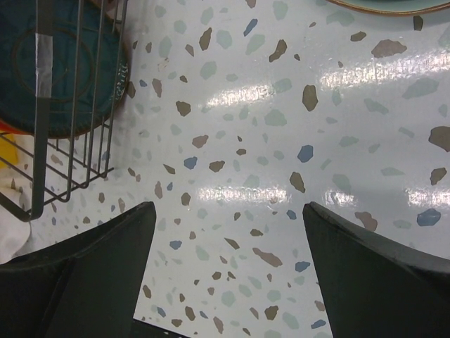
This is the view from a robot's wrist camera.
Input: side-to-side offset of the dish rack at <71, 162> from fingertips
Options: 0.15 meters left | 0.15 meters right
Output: 0.15 meters left
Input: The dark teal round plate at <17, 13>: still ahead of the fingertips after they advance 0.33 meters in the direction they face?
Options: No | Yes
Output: No
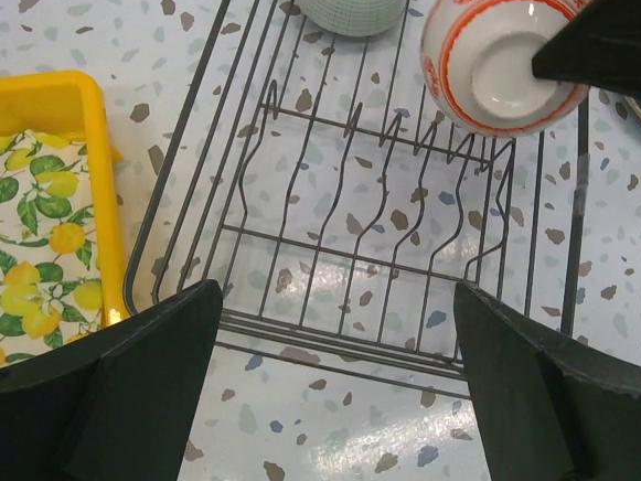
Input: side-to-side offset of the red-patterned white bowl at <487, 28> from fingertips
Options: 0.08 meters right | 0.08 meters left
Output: 0.08 meters right
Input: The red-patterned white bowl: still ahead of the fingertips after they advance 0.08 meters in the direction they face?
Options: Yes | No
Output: Yes
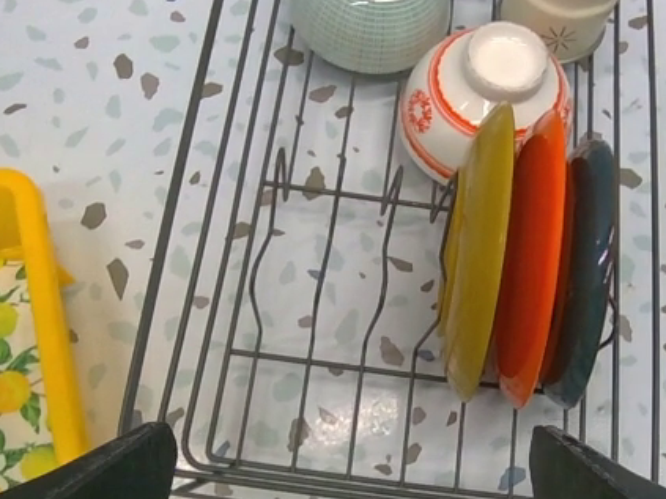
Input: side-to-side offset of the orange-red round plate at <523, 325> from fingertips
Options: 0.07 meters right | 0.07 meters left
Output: 0.07 meters right
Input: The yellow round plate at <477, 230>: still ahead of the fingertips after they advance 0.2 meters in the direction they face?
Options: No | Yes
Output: No
